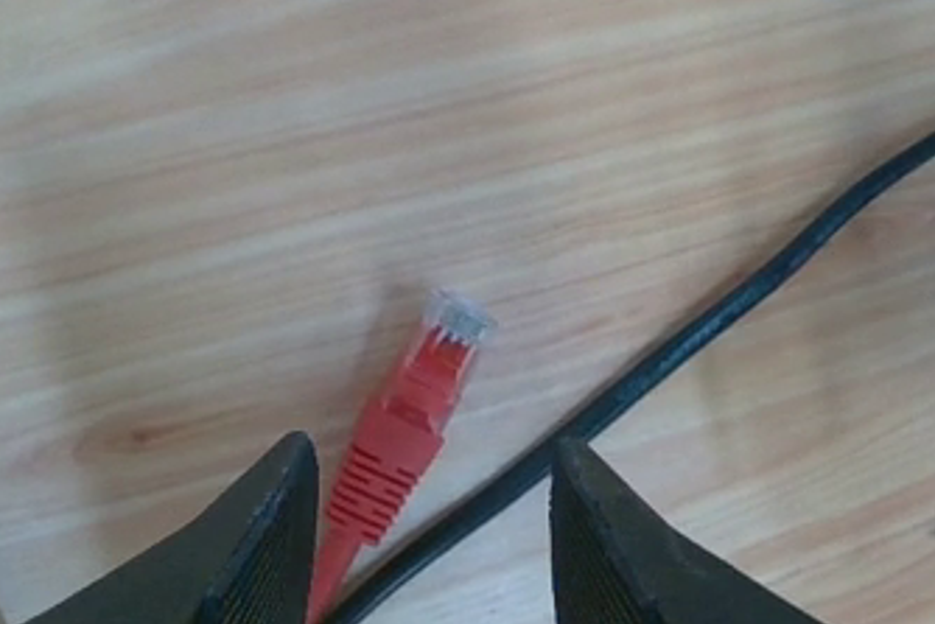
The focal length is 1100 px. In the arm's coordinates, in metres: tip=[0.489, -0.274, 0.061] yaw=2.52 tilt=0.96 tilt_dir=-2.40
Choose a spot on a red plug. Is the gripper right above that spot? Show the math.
Red plug: at (398, 435)
Where the gripper would land: (377, 466)
Gap right in the image ≈ 0.002 m
Gap up in the image ≈ 0.005 m
Image right, in the arm's axes = (cos(yaw), sin(yaw)) = (cos(2.52), sin(2.52)) = (-0.813, 0.582)
Image up, in the arm's axes = (-sin(yaw), cos(yaw)) = (-0.582, -0.813)
Move = gap right · image right + gap up · image up = 0.002 · (-0.813, 0.582) + 0.005 · (-0.582, -0.813) = (-0.005, -0.003) m
Target = tip + move = (0.489, -0.274) + (-0.005, -0.003) = (0.484, -0.277) m
Distance to move = √((-0.005)² + (-0.003)²) = 0.006 m
Lined up (within 0.02 m)? 0.006 < 0.02, so yes
